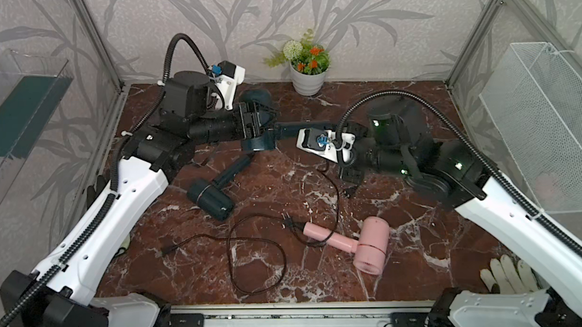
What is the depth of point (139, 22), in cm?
108.0
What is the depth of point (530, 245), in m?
0.416
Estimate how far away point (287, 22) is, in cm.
109.8
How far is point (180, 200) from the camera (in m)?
0.950
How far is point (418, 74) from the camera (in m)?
1.261
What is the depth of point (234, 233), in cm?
89.0
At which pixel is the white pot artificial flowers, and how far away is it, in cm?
(309, 63), 107.0 cm
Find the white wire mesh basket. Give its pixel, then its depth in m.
(565, 161), 0.781 m
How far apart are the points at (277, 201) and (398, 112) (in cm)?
56.2
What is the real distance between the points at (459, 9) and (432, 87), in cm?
27.5
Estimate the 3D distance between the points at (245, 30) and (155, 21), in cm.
27.8
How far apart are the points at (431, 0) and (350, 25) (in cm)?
24.1
